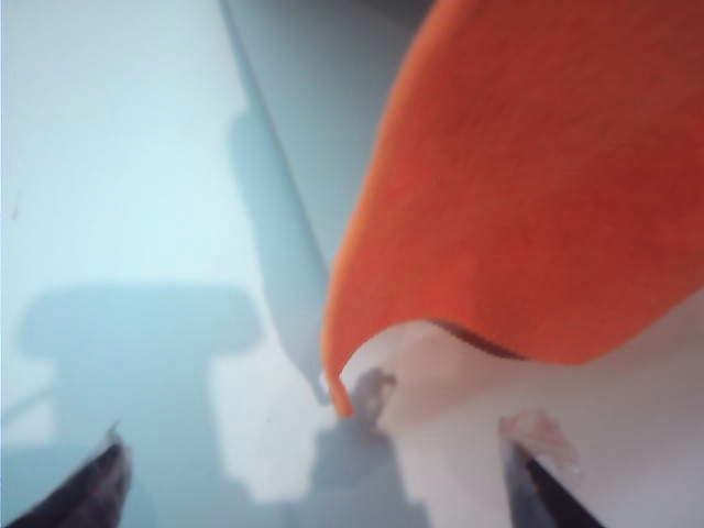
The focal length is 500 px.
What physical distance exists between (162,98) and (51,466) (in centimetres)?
15.4

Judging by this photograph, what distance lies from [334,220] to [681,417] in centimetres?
18.3

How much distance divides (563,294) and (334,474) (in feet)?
0.365

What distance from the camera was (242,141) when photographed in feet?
0.740

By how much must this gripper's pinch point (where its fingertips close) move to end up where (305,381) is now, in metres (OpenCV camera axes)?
(-0.013, 0.009, 0.106)

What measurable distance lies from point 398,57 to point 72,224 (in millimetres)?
171

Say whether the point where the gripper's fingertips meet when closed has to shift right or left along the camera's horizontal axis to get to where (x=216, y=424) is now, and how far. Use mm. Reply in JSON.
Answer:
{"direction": "left", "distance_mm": 46}

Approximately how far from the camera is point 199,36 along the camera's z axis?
23.6 cm

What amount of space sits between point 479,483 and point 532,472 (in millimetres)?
130

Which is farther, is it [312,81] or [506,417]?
[312,81]

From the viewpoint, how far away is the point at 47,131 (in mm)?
208

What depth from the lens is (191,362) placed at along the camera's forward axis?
0.194m

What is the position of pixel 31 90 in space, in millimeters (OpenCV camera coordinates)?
(-140, -74, 212)

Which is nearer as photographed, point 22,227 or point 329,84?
point 22,227

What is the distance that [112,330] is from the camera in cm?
19.2

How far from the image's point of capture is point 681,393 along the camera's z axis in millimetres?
234

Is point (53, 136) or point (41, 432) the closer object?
point (41, 432)

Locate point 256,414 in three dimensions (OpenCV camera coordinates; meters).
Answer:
(-0.040, 0.058, 0.193)

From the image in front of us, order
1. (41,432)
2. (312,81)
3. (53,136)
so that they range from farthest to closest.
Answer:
(312,81) > (53,136) > (41,432)

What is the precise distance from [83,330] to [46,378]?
0.020 m

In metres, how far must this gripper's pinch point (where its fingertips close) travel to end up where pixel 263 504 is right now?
0.106

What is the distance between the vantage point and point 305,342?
20.5cm

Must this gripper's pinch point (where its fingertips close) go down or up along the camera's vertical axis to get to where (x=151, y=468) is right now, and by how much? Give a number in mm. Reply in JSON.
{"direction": "down", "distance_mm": 35}

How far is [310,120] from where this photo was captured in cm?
23.4

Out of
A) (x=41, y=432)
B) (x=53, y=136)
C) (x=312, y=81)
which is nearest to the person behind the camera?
(x=41, y=432)

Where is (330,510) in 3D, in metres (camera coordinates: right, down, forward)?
(-0.012, 0.093, 0.189)

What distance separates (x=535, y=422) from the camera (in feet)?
0.706
